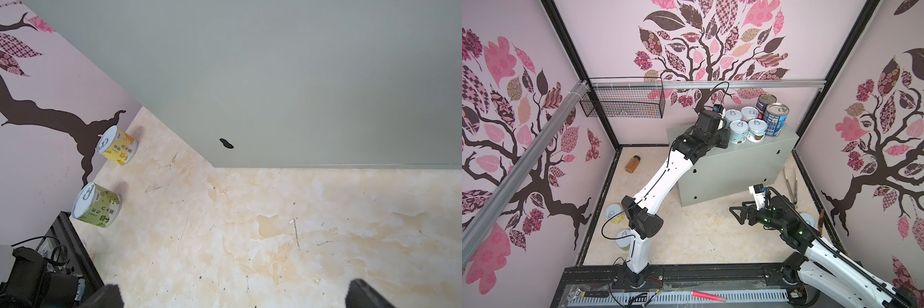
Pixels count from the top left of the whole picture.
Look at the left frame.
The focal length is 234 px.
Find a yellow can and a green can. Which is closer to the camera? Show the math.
Yellow can: pixel (117, 147), depth ≈ 55.4 cm
Green can: pixel (97, 204), depth ≈ 47.1 cm
Depths: 47.1 < 55.4
Closer: green can
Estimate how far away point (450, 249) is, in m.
0.197
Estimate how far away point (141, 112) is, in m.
0.679
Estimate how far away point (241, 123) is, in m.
0.261
